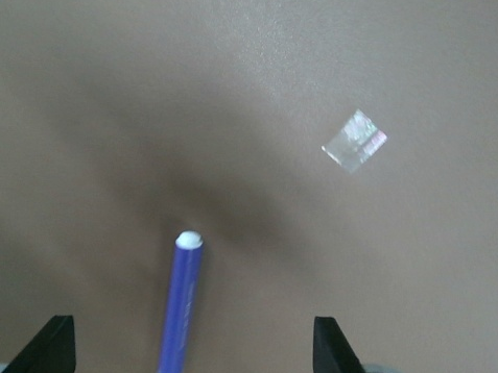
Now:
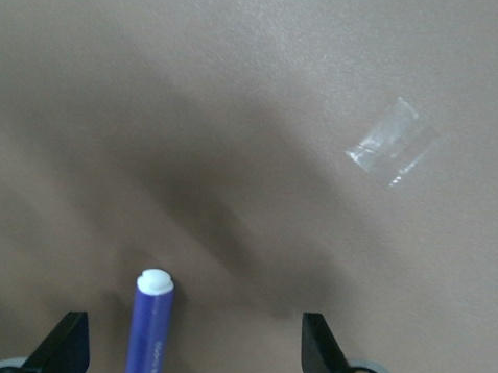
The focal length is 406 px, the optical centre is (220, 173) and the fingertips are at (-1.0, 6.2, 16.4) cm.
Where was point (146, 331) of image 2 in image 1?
[182, 282]
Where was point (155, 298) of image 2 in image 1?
[189, 252]
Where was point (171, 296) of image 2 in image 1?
[200, 251]
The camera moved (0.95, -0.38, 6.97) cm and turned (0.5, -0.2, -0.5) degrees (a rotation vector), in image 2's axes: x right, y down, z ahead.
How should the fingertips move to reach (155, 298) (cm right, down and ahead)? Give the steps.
Same point in image 1: (189, 252)
Lens distortion: small
Without the rotation = (189, 252) rotated by (-0.5, 0.2, 0.5) degrees = (190, 255)
Shift in y = 255 - 298 = -43 px
Pixels from centre = 255 - 173 = 82 px
Depth = (focal length · move down - pixels from centre · move ahead) / shift = (406 · (-0.38) - 82 · 6.97) / (-43) = (-154.28 - 571.54) / (-43) = -725.82 / (-43) = 16.9 cm
Right of the camera = (x - centre x) · depth / focal length = (155 - 220) · 16.9 / 406 = -2.7 cm
Down from the camera = (y - centre y) · depth / focal length = (298 - 173) · 16.9 / 406 = 5.2 cm
From the fingertips = (right, down, depth) - fingertips = (-2.7, 5.2, 16.9) - (-1.0, 6.2, 16.4) = (-1.7, -1.0, 0.5) cm
Would closing now pinch that exact spot? maybe
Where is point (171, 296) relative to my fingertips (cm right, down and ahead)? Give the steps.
Same point in image 1: (200, 251)
Lens distortion: small
Without the rotation = (200, 251) rotated by (-0.5, 0.2, 0.5) degrees = (201, 254)
Shift in y = 254 - 296 = -42 px
Pixels from centre = 254 - 173 = 81 px
Depth = (focal length · move down - pixels from centre · move ahead) / shift = (406 · (-0.38) - 81 · 6.97) / (-42) = (-154.28 - 564.57) / (-42) = -718.85 / (-42) = 17.1 cm
Right of the camera = (x - centre x) · depth / focal length = (171 - 220) · 17.1 / 406 = -2.1 cm
Down from the camera = (y - centre y) · depth / focal length = (296 - 173) · 17.1 / 406 = 5.2 cm
From the fingertips = (right, down, depth) - fingertips = (-2.1, 5.2, 17.1) - (-1.0, 6.2, 16.4) = (-1.1, -1.0, 0.7) cm
Would closing now pinch that exact spot? maybe
